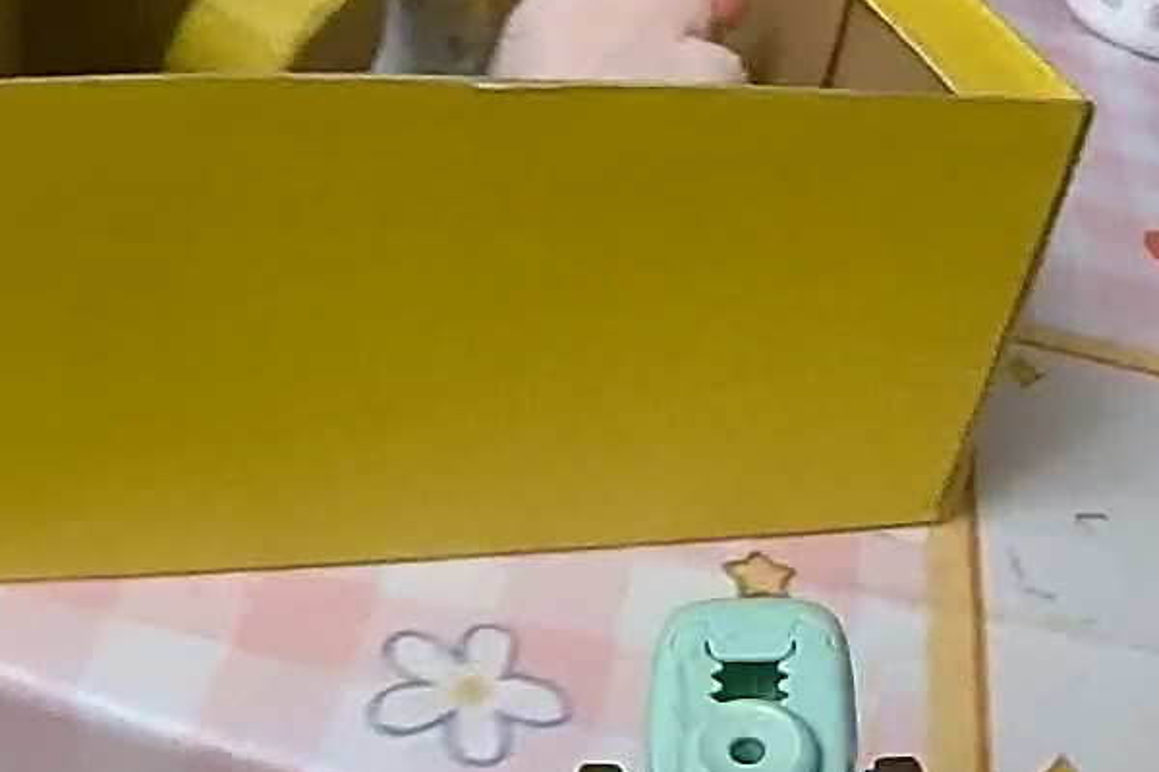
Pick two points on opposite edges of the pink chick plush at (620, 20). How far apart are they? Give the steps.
Real size ≈ 6.7 cm
Edges: (507, 20), (734, 20)
Size in pixels = 734 - 507 = 227 px
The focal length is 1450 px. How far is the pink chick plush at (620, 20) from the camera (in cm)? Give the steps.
Distance from the camera = focal length · real size / size in pixels = 1450 · 6.7 / 227 = 42.8 cm
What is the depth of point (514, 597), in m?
0.316
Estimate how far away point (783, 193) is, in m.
0.281
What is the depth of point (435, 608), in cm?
30.8
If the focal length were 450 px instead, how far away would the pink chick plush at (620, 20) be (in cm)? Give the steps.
Distance from the camera = focal length · real size / size in pixels = 450 · 6.7 / 227 = 13.3 cm
